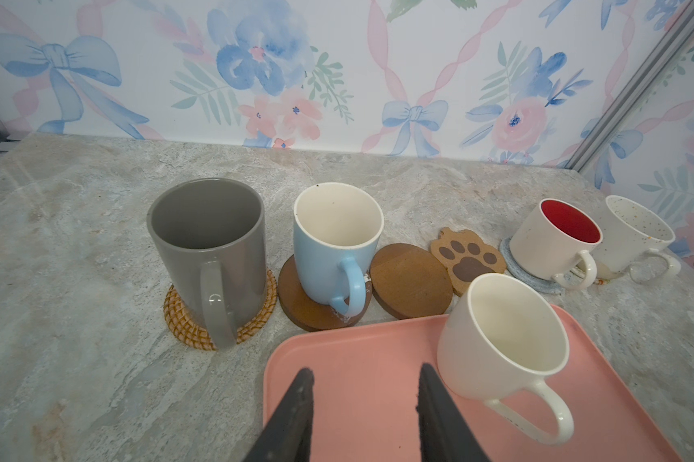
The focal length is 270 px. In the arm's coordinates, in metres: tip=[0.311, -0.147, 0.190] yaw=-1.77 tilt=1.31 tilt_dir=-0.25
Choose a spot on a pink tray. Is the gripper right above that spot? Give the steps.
Pink tray: pixel (357, 367)
Spot straight below the gripper: below the picture
Gap right in the picture: about 0.032 m
Gap up in the picture: about 0.078 m
Picture right, in the arm's axes = (cos(yaw), sin(yaw)) = (cos(-1.77), sin(-1.77)) = (-0.198, -0.980)
Picture up, in the arm's axes = (-sin(yaw), cos(yaw)) = (0.980, -0.198)
Move = gap right * picture right + gap up * picture up = 0.032 * (-0.198, -0.980) + 0.078 * (0.980, -0.198) = (0.070, -0.047) m
Target = tip + move = (0.311, -0.147) + (0.070, -0.047) = (0.381, -0.194) m
Distance to move = sqrt(0.070^2 + (-0.047)^2) = 0.084 m
Lined up (within 0.02 m)? 0.084 >= 0.02, so no
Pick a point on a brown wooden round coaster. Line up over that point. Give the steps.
Brown wooden round coaster: pixel (298, 308)
Spot straight below the gripper: below the picture
Gap right in the picture: about -0.033 m
Gap up in the picture: about 0.126 m
Picture right, in the arm's axes = (cos(yaw), sin(yaw)) = (cos(-1.77), sin(-1.77)) = (-0.198, -0.980)
Picture up, in the arm's axes = (-sin(yaw), cos(yaw)) = (0.980, -0.198)
Move = gap right * picture right + gap up * picture up = -0.033 * (-0.198, -0.980) + 0.126 * (0.980, -0.198) = (0.130, 0.007) m
Target = tip + move = (0.311, -0.147) + (0.130, 0.007) = (0.441, -0.140) m
Distance to move = sqrt(0.130^2 + 0.007^2) = 0.130 m
Already lined up (within 0.02 m)? 0.130 >= 0.02, so no
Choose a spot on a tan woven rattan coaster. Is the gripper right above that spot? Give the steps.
Tan woven rattan coaster: pixel (179, 325)
Spot straight below the gripper: below the picture
Gap right in the picture: about -0.141 m
Gap up in the picture: about 0.101 m
Picture right, in the arm's axes = (cos(yaw), sin(yaw)) = (cos(-1.77), sin(-1.77)) = (-0.198, -0.980)
Picture up, in the arm's axes = (-sin(yaw), cos(yaw)) = (0.980, -0.198)
Move = gap right * picture right + gap up * picture up = -0.141 * (-0.198, -0.980) + 0.101 * (0.980, -0.198) = (0.127, 0.118) m
Target = tip + move = (0.311, -0.147) + (0.127, 0.118) = (0.438, -0.029) m
Distance to move = sqrt(0.127^2 + 0.118^2) = 0.173 m
Lined up (within 0.02 m)? 0.173 >= 0.02, so no
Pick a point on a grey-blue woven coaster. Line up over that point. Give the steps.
Grey-blue woven coaster: pixel (514, 266)
Spot straight below the gripper: below the picture
Gap right in the picture: about 0.271 m
Gap up in the picture: about 0.228 m
Picture right, in the arm's axes = (cos(yaw), sin(yaw)) = (cos(-1.77), sin(-1.77)) = (-0.198, -0.980)
Picture up, in the arm's axes = (-sin(yaw), cos(yaw)) = (0.980, -0.198)
Move = gap right * picture right + gap up * picture up = 0.271 * (-0.198, -0.980) + 0.228 * (0.980, -0.198) = (0.170, -0.311) m
Target = tip + move = (0.311, -0.147) + (0.170, -0.311) = (0.481, -0.458) m
Distance to move = sqrt(0.170^2 + (-0.311)^2) = 0.354 m
Already lined up (within 0.02 m)? 0.354 >= 0.02, so no
